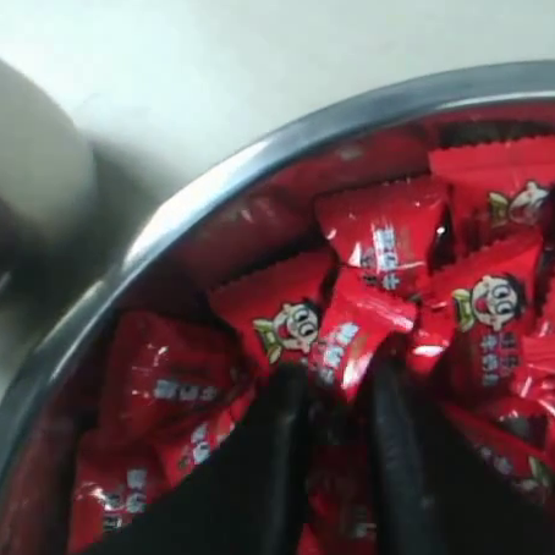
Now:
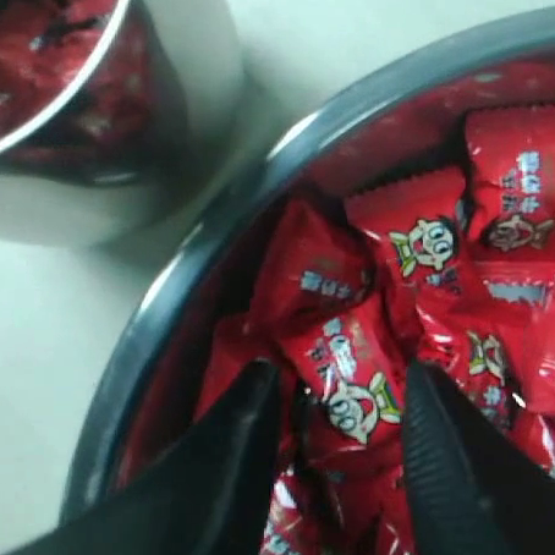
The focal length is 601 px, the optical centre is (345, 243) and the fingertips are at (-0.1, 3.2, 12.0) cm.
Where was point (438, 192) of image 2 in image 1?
[303, 275]
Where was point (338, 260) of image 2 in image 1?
[195, 363]
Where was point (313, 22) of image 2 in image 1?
[179, 118]
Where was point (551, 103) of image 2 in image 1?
[401, 179]
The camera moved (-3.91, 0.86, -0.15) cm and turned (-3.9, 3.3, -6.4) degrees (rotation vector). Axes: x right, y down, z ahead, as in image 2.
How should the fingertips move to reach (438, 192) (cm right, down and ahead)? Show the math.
In image 1: (303, 275)
Lens distortion: small
Without the rotation = (303, 275) rotated by (3.9, -3.3, 6.4) degrees = (267, 227)
Parallax in x = 267 − 438 = -171 px
Pixels from centre = 267 − 345 = -78 px
Depth = (focal length × move right − pixels from centre × move ahead) ÷ parallax = (601 × (-3.91) − (-78) × (-0.15)) ÷ (-171) = (-2349.91 − 11.7) ÷ (-171) = -2361.61 ÷ (-171) = 13.8 cm
Right of the camera = (x − centre x) × depth ÷ focal length = (438 − 345) × 13.8 ÷ 601 = 2.1 cm
Down from the camera = (y − centre y) × depth ÷ focal length = (192 − 243) × 13.8 ÷ 601 = -1.2 cm
Offset = (right, down, depth) − fingertips = (2.1, -1.2, 13.8) − (-0.1, 3.2, 12.0) = (2.2, -4.4, 1.8) cm
Between the fingers? no
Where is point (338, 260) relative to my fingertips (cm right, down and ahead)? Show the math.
In image 1: (195, 363)
Lens distortion: small
Without the rotation = (195, 363) rotated by (3.9, -3.3, 6.4) degrees = (149, 303)
Parallax in x = 149 − 338 = -189 px
Pixels from centre = 149 − 345 = -196 px
Depth = (focal length × move right − pixels from centre × move ahead) ÷ parallax = (601 × (-3.91) − (-196) × (-0.15)) ÷ (-189) = (-2349.91 − 29.4) ÷ (-189) = -2379.31 ÷ (-189) = 12.6 cm
Right of the camera = (x − centre x) × depth ÷ focal length = (338 − 345) × 12.6 ÷ 601 = -0.1 cm
Down from the camera = (y − centre y) × depth ÷ focal length = (260 − 243) × 12.6 ÷ 601 = 0.4 cm
Offset = (right, down, depth) − fingertips = (-0.1, 0.4, 12.6) − (-0.1, 3.2, 12.0) = (0.0, -2.8, 0.6) cm
Between the fingers? no
